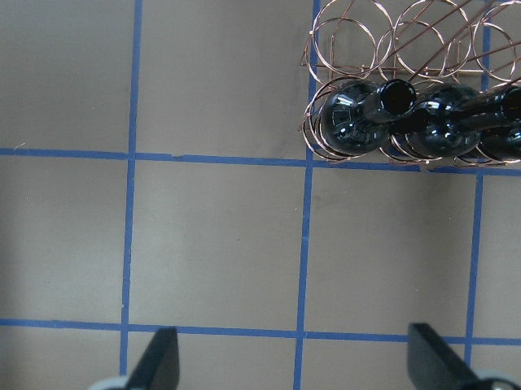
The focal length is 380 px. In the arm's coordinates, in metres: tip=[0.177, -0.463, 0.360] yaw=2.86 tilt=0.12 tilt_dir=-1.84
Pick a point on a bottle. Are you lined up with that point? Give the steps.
Bottle: at (359, 111)
Spot straight below the gripper: (272, 242)
Offset right in the image ≈ 0.071 m
Offset up in the image ≈ 0.131 m
Image right, in the arm's axes = (cos(yaw), sin(yaw)) = (cos(2.86), sin(2.86)) = (-0.961, 0.278)
Image up, in the arm's axes = (-sin(yaw), cos(yaw)) = (-0.278, -0.961)
Move = offset right × image right + offset up × image up = 0.071 × (-0.961, 0.278) + 0.131 × (-0.278, -0.961) = (-0.105, -0.106) m
New position = tip + move = (0.177, -0.463) + (-0.105, -0.106) = (0.072, -0.569) m
Length of the move = √((-0.105)² + (-0.106)²) = 0.149 m
Lined up (within 0.02 m)? 0.149 ≥ 0.02, so no
